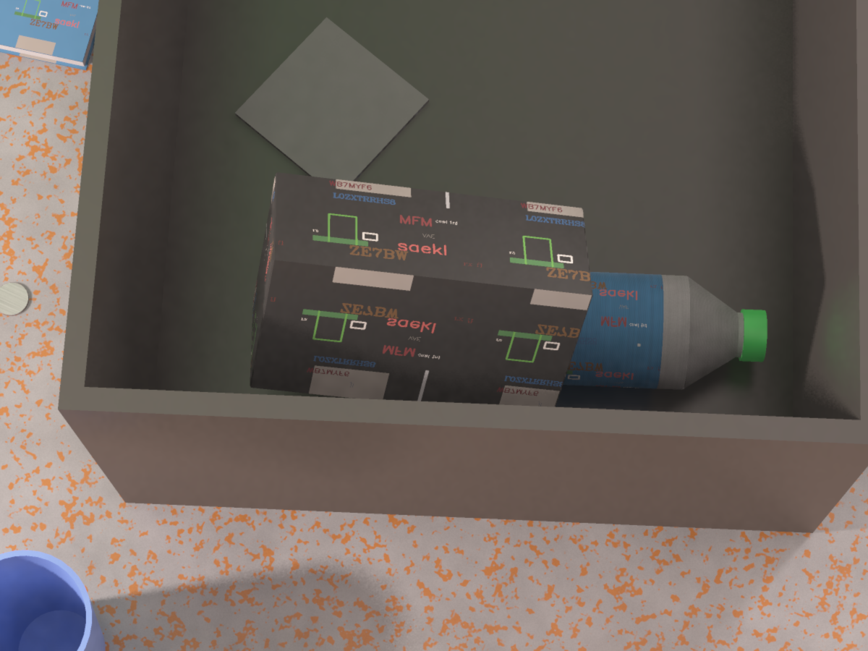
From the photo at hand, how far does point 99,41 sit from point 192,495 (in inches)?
10.86

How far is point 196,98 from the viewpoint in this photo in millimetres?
1317

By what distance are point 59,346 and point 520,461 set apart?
1.070ft

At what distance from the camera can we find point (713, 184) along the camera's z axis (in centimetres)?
129.7

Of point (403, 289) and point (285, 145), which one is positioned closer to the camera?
point (403, 289)

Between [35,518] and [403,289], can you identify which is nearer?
[403,289]

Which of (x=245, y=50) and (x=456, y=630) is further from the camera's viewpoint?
(x=245, y=50)

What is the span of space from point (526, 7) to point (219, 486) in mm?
366

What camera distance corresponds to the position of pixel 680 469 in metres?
1.099

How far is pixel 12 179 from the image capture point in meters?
1.306

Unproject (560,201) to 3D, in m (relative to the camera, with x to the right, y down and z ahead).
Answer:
(0.077, -0.075, 1.295)

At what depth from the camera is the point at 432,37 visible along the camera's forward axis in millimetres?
1327

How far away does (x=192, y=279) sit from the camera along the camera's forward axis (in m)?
1.283

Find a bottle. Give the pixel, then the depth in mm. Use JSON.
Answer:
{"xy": [660, 333], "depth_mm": 1203}

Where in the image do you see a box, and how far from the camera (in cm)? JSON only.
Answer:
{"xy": [417, 294], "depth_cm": 108.8}

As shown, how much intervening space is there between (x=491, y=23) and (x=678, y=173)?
15.1 cm

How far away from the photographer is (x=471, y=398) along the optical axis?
45.13 inches

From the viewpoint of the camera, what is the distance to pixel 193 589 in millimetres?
1233

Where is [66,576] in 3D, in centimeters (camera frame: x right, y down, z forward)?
(-19.5, 13.3, 113.4)
